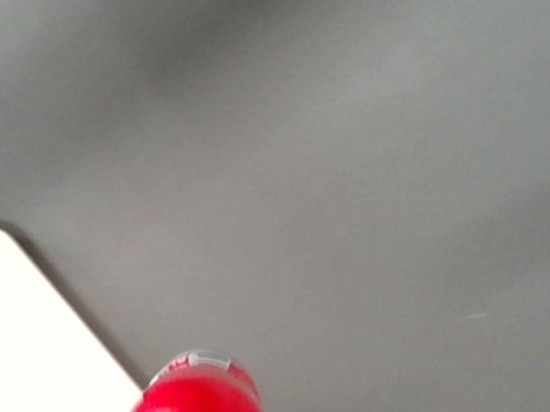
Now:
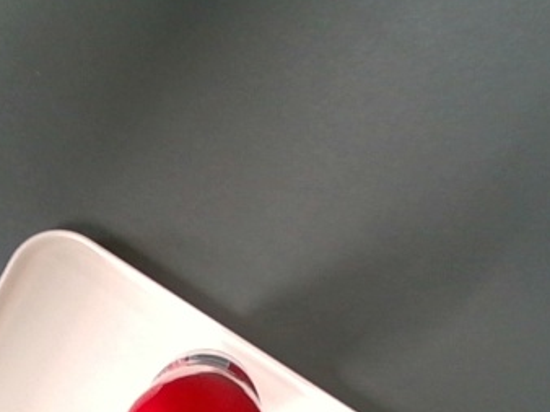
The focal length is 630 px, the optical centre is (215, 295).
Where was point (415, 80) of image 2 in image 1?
[230, 213]
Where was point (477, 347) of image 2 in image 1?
hidden
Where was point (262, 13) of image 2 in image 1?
[155, 136]
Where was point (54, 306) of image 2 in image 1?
out of view
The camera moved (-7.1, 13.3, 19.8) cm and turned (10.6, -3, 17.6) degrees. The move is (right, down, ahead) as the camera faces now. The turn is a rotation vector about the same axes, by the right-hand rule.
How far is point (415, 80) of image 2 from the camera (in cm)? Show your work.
In image 1: (230, 213)
Lens distortion: small
Without the rotation = (230, 213) rotated by (-10.6, 3, -17.6) degrees = (255, 322)
Disparity in y = 322 - 80 = 242 px
Pixels from centre = 322 - 295 = 27 px
Depth = (focal length * move down - pixels from centre * move ahead) / disparity = (630 * 13.3 - 27 * 19.8) / 242 = (8379 - 534.6) / 242 = 7844.4 / 242 = 32.4 cm
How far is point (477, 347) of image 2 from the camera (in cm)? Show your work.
In image 1: hidden, so can't triangulate
Depth ≈ 32.3 cm
